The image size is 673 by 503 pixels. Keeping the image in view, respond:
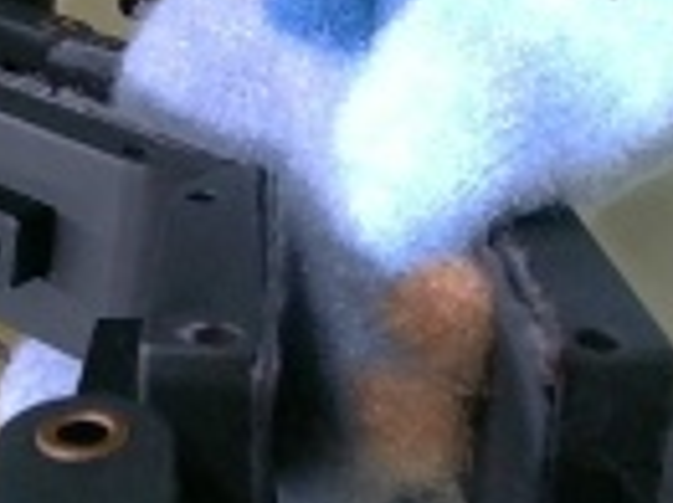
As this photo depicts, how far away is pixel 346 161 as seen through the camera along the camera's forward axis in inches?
3.89

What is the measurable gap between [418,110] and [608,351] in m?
0.03

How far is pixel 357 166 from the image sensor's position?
3.84 inches

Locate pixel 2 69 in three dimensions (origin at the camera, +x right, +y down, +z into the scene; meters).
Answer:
(-0.045, -0.025, 0.147)

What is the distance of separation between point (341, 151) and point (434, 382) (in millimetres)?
22

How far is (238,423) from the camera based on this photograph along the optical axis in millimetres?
71

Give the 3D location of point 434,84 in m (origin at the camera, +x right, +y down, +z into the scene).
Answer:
(0.008, -0.014, 0.095)

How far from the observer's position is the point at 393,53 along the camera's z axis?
3.91 inches

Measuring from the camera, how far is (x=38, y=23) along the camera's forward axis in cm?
15.0

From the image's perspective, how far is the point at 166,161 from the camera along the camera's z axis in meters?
0.10

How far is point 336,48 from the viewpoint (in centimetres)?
10.5

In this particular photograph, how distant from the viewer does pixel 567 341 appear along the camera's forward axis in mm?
75

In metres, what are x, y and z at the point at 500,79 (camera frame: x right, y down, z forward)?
(0.013, -0.014, 0.092)

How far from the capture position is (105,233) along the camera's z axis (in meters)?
0.10

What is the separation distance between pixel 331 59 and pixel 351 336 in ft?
0.09
